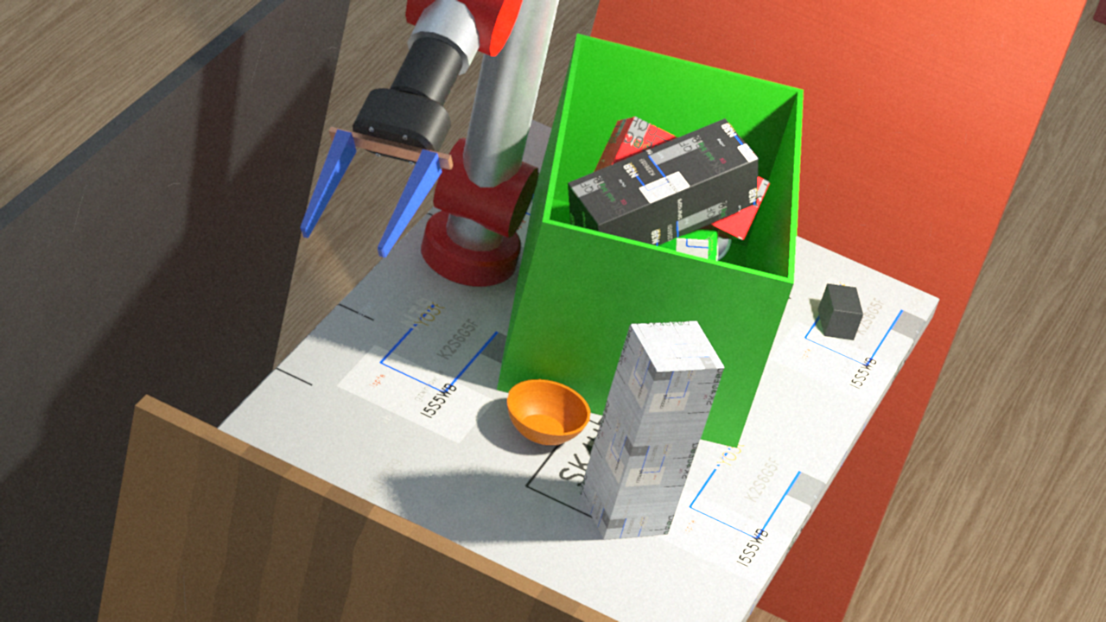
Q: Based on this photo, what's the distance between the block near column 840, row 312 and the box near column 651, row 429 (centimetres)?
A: around 49 centimetres
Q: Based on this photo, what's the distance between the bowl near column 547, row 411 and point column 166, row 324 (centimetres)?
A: around 59 centimetres
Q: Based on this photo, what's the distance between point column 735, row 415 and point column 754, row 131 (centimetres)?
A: around 39 centimetres
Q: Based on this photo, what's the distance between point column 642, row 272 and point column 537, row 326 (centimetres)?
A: around 13 centimetres
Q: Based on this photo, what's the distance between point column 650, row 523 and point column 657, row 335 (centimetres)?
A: around 21 centimetres
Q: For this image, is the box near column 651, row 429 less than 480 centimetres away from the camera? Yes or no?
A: yes
